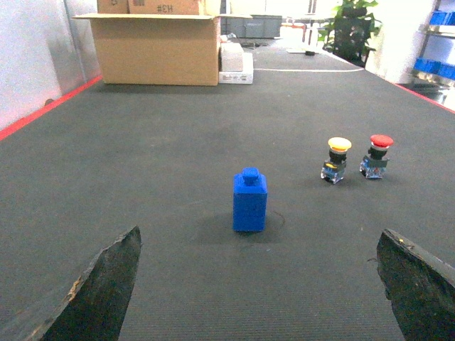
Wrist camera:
Direction check: does moving the red end cap at x=382, y=141 to the blue bin at x=250, y=182 mean going left or right in the image? Answer: left
Does the blue bin at x=250, y=182 span less than 2 cm in width? (yes/no) Answer: No.
